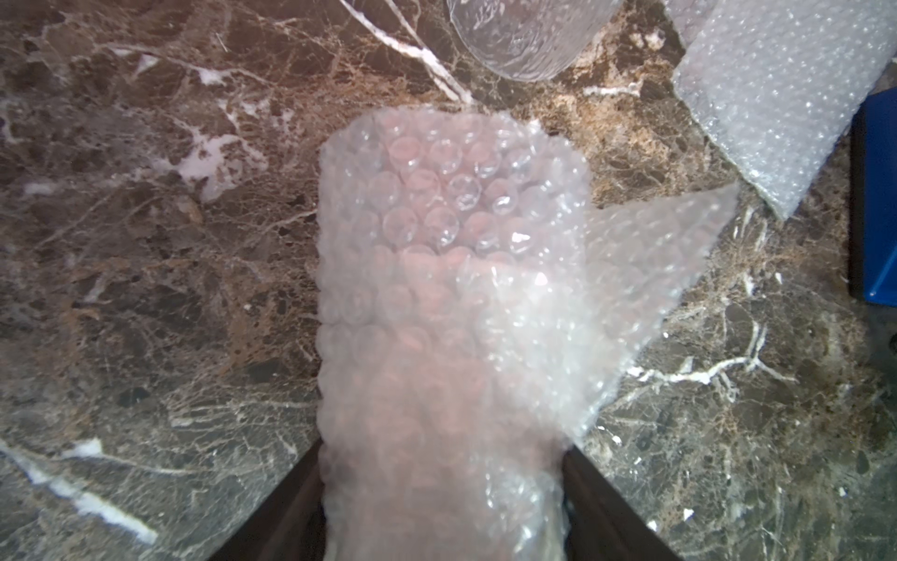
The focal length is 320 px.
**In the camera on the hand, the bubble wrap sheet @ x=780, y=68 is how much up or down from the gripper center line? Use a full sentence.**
Relative to where the jaws point in the wrist view, the bubble wrap sheet @ x=780, y=68 is 10.7cm up.

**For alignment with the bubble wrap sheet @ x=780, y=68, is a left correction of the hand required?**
no

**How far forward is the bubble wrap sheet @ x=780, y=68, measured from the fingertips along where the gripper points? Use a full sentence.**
Projected onto the approach axis, the distance from the fingertips to the bubble wrap sheet @ x=780, y=68 comes to 18.7cm.

